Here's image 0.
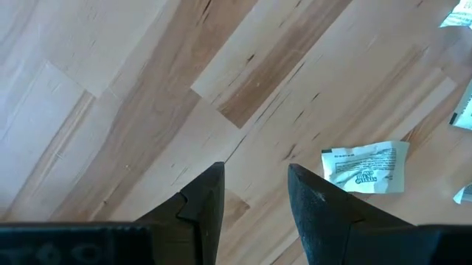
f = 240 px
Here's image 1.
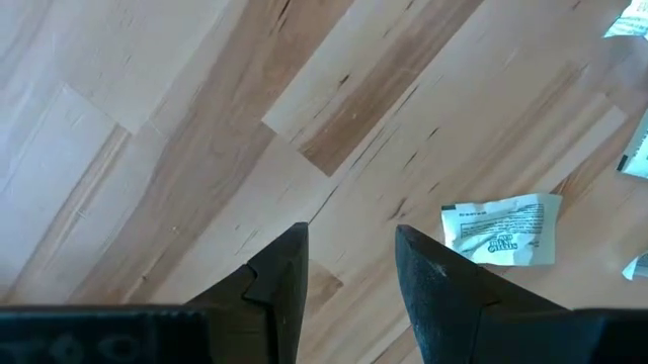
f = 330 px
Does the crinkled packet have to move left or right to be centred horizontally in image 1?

left

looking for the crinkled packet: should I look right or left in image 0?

right

